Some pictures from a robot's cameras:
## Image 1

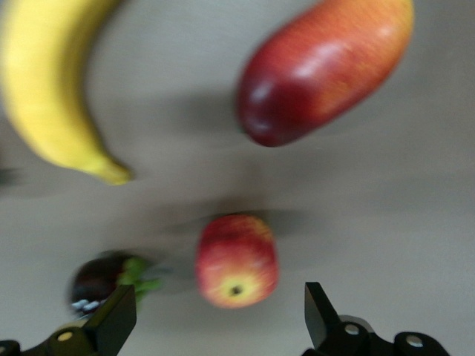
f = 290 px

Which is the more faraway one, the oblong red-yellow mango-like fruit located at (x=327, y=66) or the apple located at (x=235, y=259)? the apple
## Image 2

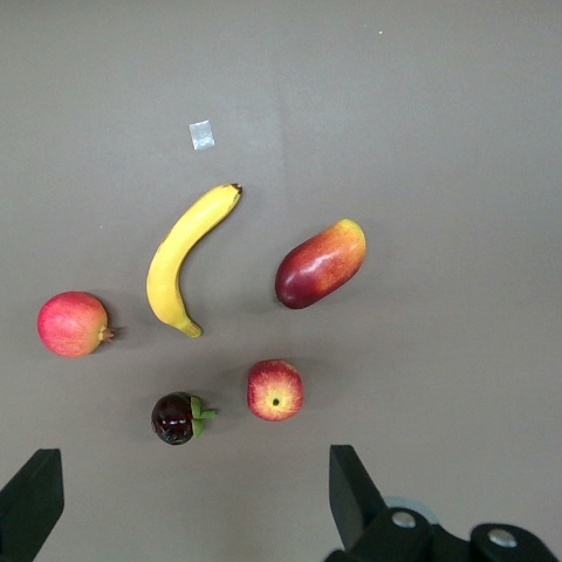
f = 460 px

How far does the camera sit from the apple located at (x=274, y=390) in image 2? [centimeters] 51.5 centimeters
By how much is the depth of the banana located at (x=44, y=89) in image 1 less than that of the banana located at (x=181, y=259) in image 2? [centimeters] 34.2 centimeters
